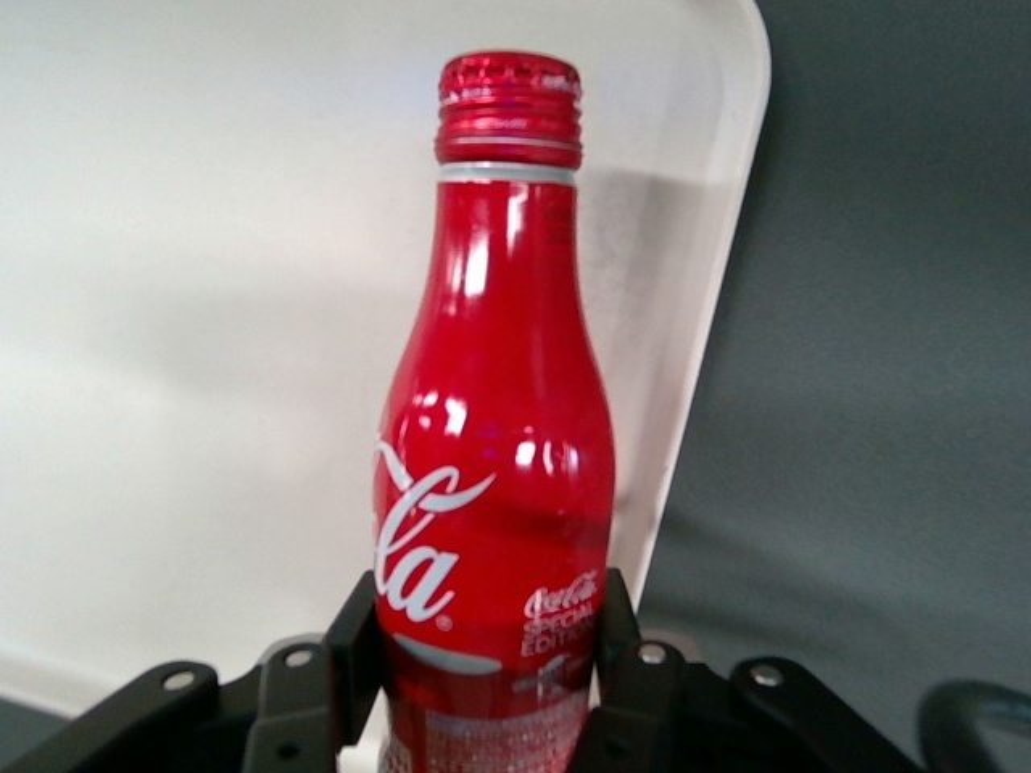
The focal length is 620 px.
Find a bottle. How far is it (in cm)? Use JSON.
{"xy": [495, 459], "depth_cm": 9.8}
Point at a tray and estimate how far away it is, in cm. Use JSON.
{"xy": [219, 173], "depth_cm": 20.4}
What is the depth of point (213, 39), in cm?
19.9
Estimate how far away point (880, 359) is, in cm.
18.2
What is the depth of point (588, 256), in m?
0.190
